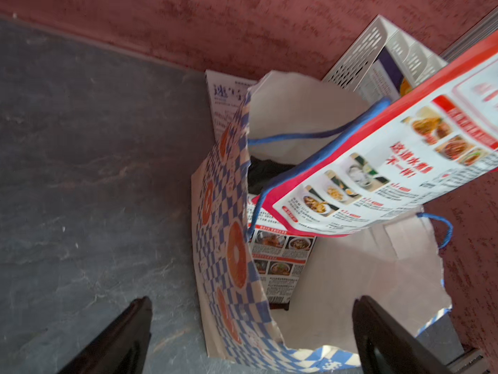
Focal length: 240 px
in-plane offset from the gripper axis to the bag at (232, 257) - Left by 1.6 centimeters and down by 5.0 centimeters
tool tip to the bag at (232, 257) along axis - 7.7 centimeters
